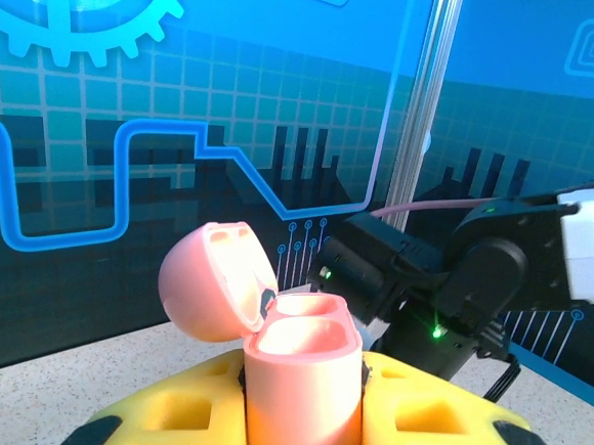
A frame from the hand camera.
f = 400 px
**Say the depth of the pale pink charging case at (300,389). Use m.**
0.061m

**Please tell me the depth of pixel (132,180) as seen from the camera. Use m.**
0.495m

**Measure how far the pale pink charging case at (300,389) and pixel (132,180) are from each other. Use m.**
0.486m

